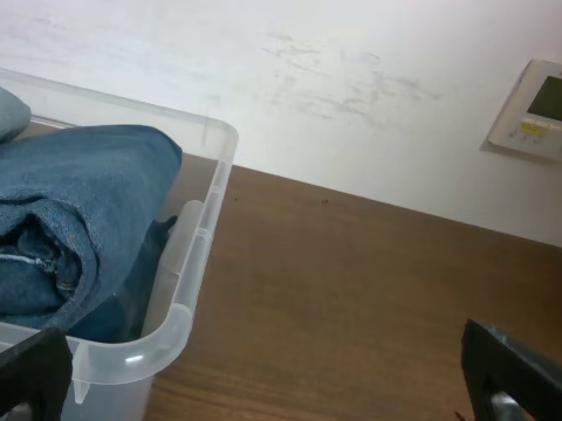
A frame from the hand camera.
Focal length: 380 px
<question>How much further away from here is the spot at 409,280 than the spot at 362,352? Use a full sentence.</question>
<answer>Depth-wise, the spot at 409,280 exceeds the spot at 362,352 by 12.8 centimetres.</answer>
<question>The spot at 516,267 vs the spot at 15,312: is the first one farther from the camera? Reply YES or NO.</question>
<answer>YES.</answer>
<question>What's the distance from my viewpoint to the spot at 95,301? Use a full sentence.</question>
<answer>The distance between the camera and the spot at 95,301 comes out to 16.2 centimetres.</answer>
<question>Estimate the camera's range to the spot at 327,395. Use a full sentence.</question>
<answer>Measured from the camera, the spot at 327,395 is 29.4 centimetres away.</answer>
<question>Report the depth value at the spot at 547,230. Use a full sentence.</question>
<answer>The estimated depth of the spot at 547,230 from the camera is 69.0 centimetres.</answer>
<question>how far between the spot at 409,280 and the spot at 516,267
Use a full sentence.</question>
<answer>The real-world distance between the spot at 409,280 and the spot at 516,267 is approximately 22.2 centimetres.</answer>
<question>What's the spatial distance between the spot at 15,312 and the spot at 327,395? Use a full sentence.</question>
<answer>As the crow flies, the spot at 15,312 to the spot at 327,395 is 22.6 centimetres.</answer>
